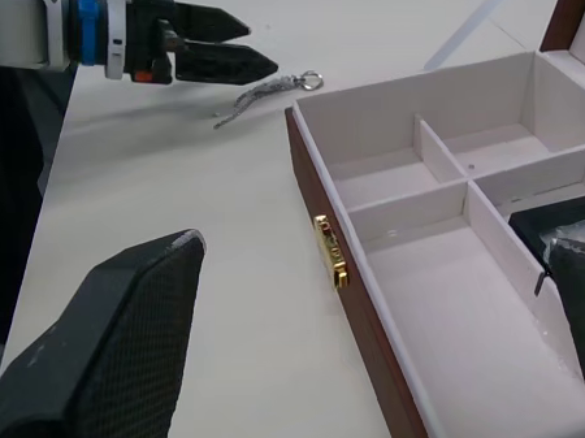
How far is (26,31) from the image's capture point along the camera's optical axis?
13.05 inches

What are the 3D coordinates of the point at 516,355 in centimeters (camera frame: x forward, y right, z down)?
(21.3, 9.7, 6.0)

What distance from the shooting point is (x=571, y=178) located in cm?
27.7

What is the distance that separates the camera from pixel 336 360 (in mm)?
234

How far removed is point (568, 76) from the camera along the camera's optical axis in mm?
280

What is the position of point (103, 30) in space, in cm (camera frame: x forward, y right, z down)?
(34.5, -12.5, -12.5)

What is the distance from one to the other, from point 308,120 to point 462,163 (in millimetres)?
102

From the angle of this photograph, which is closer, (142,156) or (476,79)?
(476,79)

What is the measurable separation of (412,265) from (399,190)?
0.197 ft

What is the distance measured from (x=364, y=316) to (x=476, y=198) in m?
0.102

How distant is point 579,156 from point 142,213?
10.32 inches

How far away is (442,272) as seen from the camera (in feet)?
0.828

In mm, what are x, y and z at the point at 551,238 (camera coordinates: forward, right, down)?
(246, 131, 10)

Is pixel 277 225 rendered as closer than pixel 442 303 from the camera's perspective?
No

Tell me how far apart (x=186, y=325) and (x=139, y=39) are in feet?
1.011

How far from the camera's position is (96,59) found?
0.354m

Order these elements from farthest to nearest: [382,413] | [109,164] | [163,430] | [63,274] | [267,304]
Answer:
1. [109,164]
2. [63,274]
3. [267,304]
4. [382,413]
5. [163,430]

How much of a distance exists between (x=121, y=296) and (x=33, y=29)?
0.326 metres

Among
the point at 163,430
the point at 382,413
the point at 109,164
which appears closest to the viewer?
the point at 163,430

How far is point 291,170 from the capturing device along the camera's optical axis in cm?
33.9

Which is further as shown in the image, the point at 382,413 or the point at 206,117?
the point at 206,117

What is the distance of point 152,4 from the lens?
35.0 centimetres

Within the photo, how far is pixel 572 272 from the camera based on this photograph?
8.9cm
